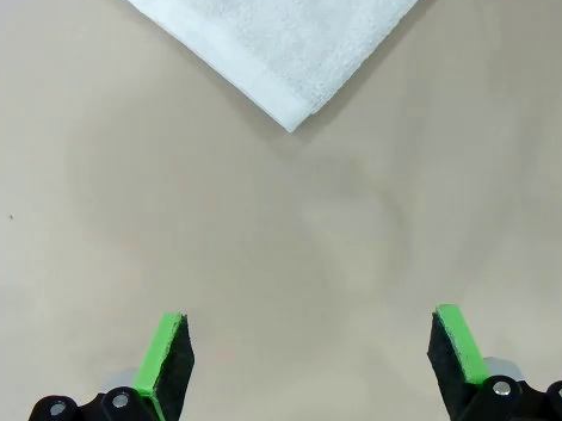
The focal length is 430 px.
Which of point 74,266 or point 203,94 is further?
point 74,266

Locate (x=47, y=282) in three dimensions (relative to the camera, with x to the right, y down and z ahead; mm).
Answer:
(-181, 56, 299)

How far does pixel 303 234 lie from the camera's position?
0.279 m

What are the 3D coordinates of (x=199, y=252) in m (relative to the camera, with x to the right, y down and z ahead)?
(-0.054, 0.028, 0.286)

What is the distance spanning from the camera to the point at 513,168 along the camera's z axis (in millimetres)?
262

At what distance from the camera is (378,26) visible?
0.261m

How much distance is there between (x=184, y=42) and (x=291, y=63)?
7.5 centimetres

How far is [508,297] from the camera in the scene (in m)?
0.270

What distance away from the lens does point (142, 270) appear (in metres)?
0.291

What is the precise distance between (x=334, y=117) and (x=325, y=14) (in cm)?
7.0

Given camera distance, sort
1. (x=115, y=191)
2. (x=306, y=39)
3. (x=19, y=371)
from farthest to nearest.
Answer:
(x=19, y=371), (x=115, y=191), (x=306, y=39)

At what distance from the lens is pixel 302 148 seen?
10.76 inches

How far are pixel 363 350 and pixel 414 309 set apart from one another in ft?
0.147

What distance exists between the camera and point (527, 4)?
249mm

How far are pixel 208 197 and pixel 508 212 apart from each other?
0.203m

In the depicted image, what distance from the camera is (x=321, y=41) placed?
0.870 feet

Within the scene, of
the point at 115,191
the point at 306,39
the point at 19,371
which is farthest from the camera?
the point at 19,371

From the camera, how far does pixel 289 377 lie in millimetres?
289

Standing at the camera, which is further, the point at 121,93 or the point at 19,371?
the point at 19,371

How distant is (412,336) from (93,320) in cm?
23.1

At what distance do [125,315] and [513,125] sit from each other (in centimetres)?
30.3

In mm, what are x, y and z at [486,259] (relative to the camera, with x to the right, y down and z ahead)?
(138, 34, 269)

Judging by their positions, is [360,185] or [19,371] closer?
[360,185]
